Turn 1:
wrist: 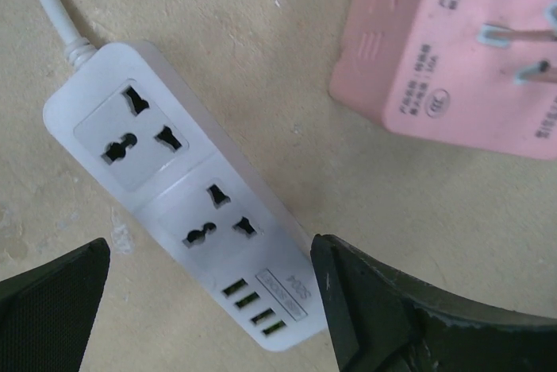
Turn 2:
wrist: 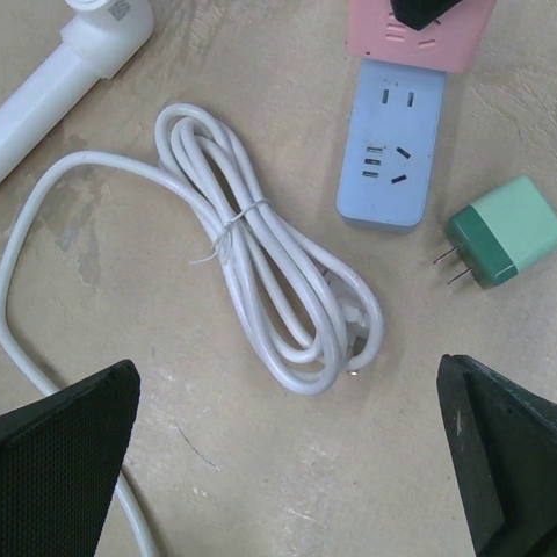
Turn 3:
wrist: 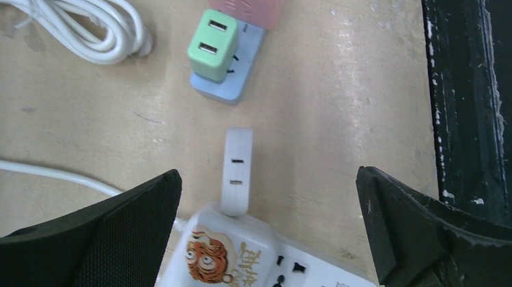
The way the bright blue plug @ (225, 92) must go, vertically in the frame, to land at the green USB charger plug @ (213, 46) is up.
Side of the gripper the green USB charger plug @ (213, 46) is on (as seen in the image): left
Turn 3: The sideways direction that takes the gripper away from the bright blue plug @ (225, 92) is right.
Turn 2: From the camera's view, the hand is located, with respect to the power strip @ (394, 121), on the left.
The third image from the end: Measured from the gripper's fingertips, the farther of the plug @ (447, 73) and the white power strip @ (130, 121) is the plug.
